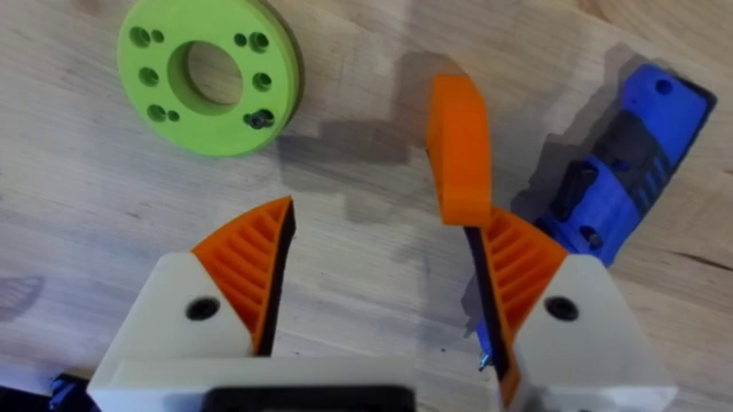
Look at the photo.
> Give me the range from the camera to the small black screw at [261, 118]. Measure in cm. Roughly is fine.
22 cm
> Can you tell if the spot at [126, 188] is more than 63 cm away from the camera? Answer yes or no.
no
> Between the spot at [640, 275] and the blue screwdriver at [624, 172], which is at greater depth?
the spot at [640, 275]
> Say which is more distant from the camera: the spot at [678, 282] or the spot at [444, 68].
the spot at [678, 282]
> Based on this photo, what's the distance between the blue screwdriver at [624, 172] and the small black screw at [261, 118]? Measure in cm. Roughly is fine.
19 cm
> Tell me how far into the scene the spot at [688, 290] sits, measured from the camera. Measure in cm. Roughly is fine.
31 cm
